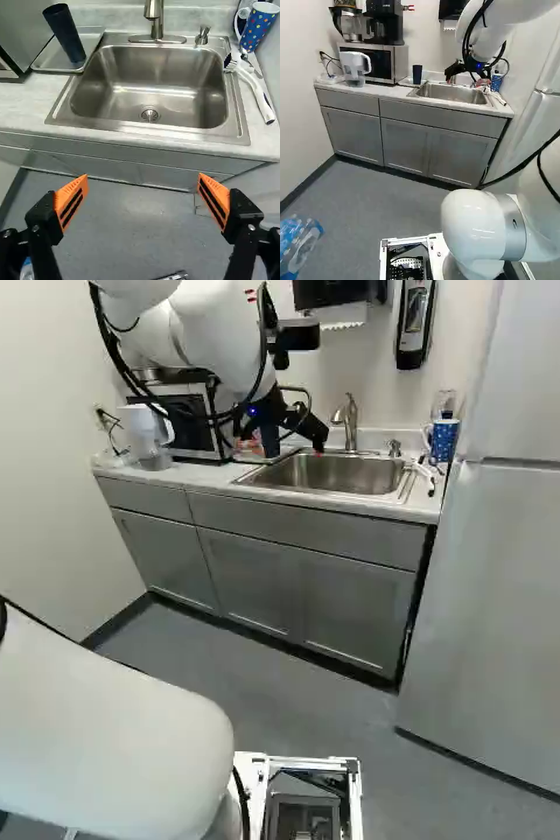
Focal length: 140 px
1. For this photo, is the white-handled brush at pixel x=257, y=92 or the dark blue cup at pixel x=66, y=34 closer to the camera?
the white-handled brush
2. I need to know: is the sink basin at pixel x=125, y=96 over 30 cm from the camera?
yes
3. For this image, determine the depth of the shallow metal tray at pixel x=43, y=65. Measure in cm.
60.5 cm
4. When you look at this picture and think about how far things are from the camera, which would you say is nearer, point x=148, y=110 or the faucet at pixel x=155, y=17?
the faucet at pixel x=155, y=17
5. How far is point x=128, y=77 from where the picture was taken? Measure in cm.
76.1 cm
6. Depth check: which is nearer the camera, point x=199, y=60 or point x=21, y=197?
point x=199, y=60
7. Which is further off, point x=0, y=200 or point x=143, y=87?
point x=0, y=200
